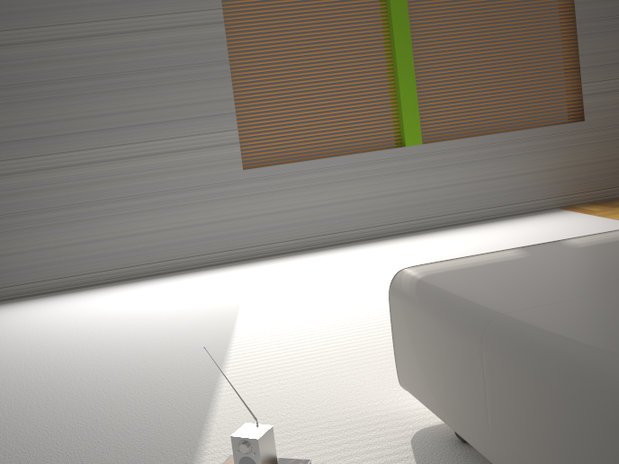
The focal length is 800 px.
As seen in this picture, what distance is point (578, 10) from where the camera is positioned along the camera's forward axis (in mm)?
6294

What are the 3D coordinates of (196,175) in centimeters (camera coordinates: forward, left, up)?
(566, 81, 40)

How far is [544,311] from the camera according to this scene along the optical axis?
214 cm

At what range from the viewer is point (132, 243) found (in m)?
5.60

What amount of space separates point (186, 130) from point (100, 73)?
28.4 inches

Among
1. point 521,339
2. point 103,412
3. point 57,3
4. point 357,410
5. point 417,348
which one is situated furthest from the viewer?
point 57,3

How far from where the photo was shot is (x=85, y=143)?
5420mm

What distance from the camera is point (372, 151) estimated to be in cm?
599

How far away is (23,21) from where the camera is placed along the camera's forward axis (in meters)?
5.20

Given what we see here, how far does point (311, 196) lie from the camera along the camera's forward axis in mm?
5912

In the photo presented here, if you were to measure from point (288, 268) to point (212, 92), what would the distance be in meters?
1.37

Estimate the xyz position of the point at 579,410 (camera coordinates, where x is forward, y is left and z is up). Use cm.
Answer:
(175, -57, -37)

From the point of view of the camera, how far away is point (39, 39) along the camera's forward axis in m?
5.24

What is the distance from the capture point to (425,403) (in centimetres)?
264

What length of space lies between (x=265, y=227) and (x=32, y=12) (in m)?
2.22

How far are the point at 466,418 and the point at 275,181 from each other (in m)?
3.67

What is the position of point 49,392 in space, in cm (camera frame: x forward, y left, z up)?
(349, 114, -70)

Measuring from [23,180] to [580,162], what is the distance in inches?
169

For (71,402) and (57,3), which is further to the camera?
(57,3)

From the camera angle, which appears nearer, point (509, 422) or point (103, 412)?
point (509, 422)

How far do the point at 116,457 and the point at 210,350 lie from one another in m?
1.11

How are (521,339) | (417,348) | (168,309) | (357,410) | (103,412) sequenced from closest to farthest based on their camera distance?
(521,339) → (417,348) → (357,410) → (103,412) → (168,309)

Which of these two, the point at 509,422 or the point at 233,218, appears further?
the point at 233,218
